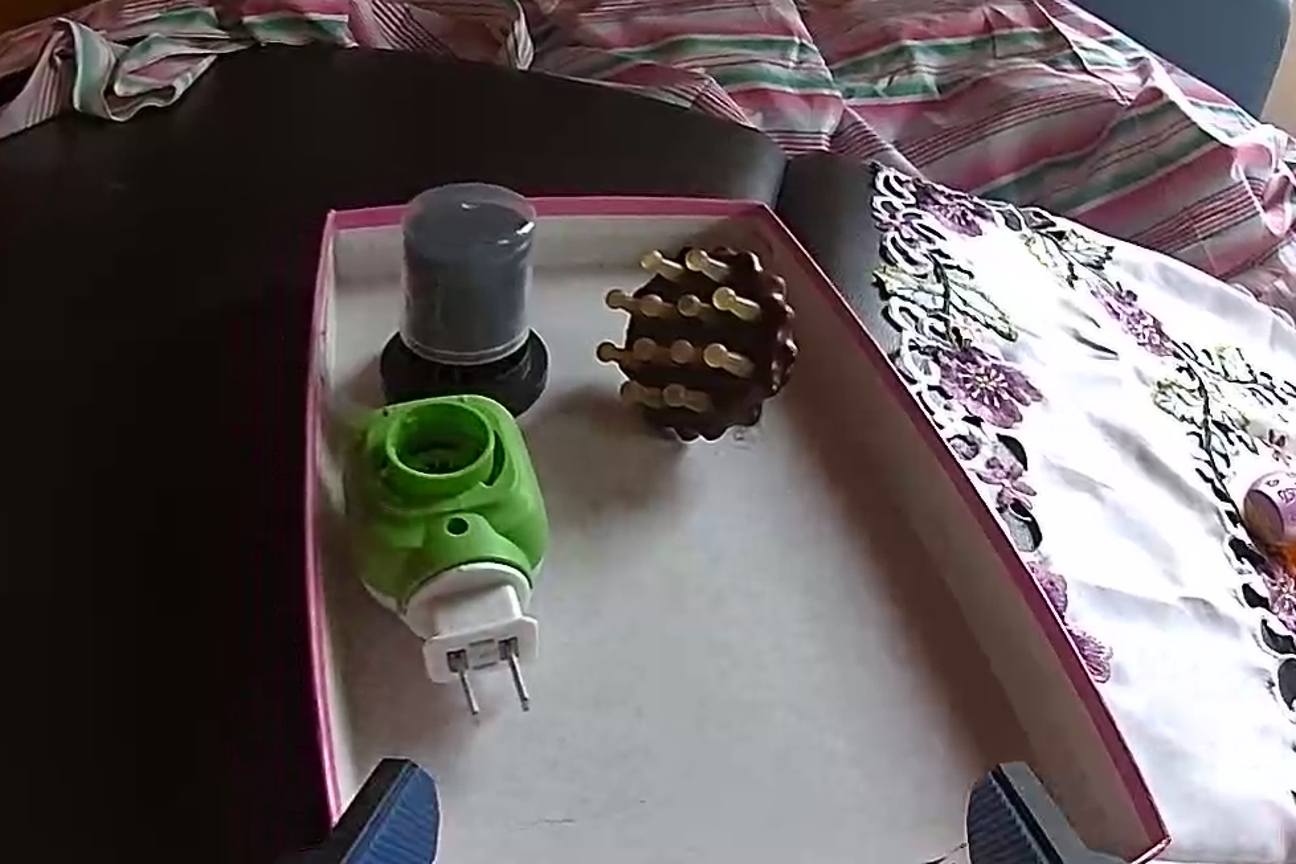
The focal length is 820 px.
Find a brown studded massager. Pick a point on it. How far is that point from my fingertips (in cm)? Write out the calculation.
Where the fingertips would meet: pixel (698, 758), depth ≈ 13.1 cm
Brown studded massager: pixel (704, 345), depth ≈ 24.8 cm
Forward = object depth - fingertip depth = 24.8 - 13.1 = 11.7 cm
Right of the fingertips ≈ 0.2 cm
Down from the fingertips ≈ -9.7 cm
Distance = sqrt(forward^2 + right^2 + down^2) = sqrt(11.7^2 + 0.2^2 + (-9.7)^2) = 15.2 cm
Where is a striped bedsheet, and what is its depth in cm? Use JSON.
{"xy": [708, 5], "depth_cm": 61.2}
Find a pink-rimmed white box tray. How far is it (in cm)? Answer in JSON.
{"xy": [708, 760], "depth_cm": 20.1}
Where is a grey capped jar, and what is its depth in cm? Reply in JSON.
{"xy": [466, 290], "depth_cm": 22.8}
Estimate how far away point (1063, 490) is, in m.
0.315
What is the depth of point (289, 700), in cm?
19.2
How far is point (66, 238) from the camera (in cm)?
29.0
